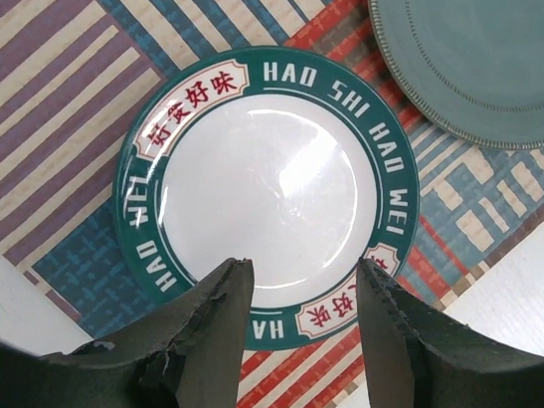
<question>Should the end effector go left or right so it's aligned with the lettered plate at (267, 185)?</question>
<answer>Left</answer>
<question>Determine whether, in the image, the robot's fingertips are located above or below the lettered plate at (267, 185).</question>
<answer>Below</answer>
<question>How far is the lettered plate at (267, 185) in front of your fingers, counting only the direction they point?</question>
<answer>12.4 cm</answer>
